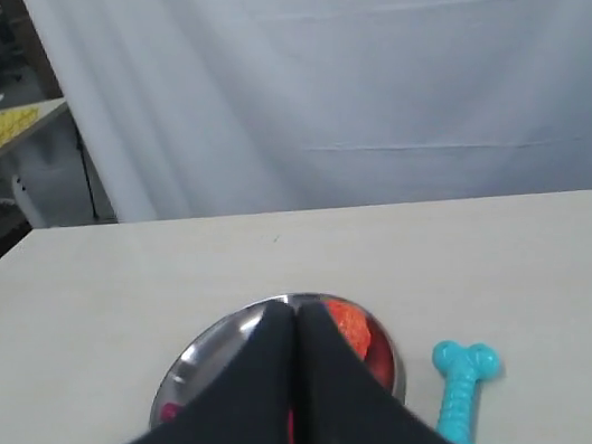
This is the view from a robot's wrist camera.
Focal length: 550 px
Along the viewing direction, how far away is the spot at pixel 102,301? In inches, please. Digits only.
32.7

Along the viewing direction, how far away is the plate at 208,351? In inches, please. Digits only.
25.5

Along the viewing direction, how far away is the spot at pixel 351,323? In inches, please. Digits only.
22.4

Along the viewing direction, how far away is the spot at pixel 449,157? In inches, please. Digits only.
44.1

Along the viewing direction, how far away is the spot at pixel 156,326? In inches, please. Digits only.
29.3

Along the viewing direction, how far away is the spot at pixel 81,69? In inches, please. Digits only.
47.6

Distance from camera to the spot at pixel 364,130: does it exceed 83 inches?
No

